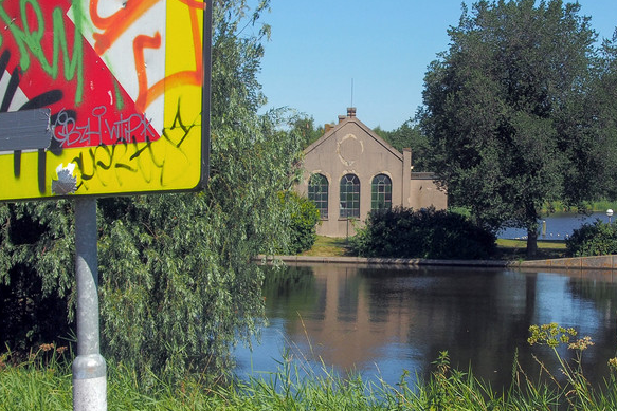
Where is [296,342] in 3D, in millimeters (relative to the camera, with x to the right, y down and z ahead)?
(-181, 2509, 16207)

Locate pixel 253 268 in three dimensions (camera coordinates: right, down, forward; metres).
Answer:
(-0.72, 0.86, 12.08)

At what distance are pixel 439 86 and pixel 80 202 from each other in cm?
3477

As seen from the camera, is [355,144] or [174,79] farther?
[355,144]

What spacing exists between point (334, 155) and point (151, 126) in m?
40.9

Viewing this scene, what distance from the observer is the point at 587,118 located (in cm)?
3398

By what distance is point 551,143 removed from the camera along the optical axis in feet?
110

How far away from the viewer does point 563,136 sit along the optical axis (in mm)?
34083

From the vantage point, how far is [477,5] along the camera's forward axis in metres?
36.3

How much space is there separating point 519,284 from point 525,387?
16.8 metres

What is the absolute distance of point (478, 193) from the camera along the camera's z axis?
34364 mm

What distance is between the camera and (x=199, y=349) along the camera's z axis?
11.6m

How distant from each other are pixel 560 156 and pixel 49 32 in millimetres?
33076

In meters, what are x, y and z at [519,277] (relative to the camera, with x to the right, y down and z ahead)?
(7.58, 2.60, 30.78)

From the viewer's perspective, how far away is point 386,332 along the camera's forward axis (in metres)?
18.5

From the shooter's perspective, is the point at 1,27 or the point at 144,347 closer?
the point at 1,27

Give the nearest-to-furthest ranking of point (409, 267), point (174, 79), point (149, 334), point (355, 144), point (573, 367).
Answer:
point (174, 79) < point (149, 334) < point (573, 367) < point (409, 267) < point (355, 144)

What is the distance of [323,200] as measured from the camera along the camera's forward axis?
43.8m

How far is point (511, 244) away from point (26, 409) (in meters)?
37.4

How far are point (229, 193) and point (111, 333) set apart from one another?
227cm

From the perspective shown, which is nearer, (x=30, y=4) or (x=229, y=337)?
(x=30, y=4)

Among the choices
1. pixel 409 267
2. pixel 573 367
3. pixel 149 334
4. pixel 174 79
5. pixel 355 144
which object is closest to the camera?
pixel 174 79

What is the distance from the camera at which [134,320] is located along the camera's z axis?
10888 millimetres
